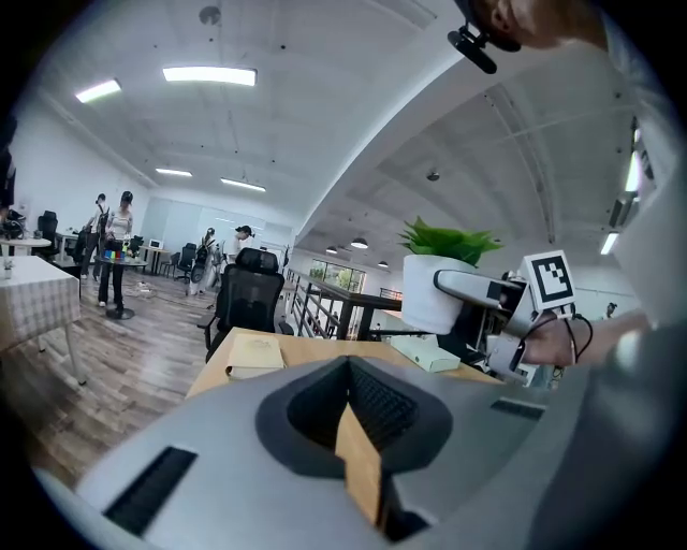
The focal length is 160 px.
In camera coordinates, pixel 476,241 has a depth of 0.17 metres.
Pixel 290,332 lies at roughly 1.09 metres from the camera.
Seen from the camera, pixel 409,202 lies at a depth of 4.18 metres.
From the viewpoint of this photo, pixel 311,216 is 3.09 metres away.
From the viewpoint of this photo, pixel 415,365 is 0.68 metres away.
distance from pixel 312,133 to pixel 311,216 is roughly 1.70 metres
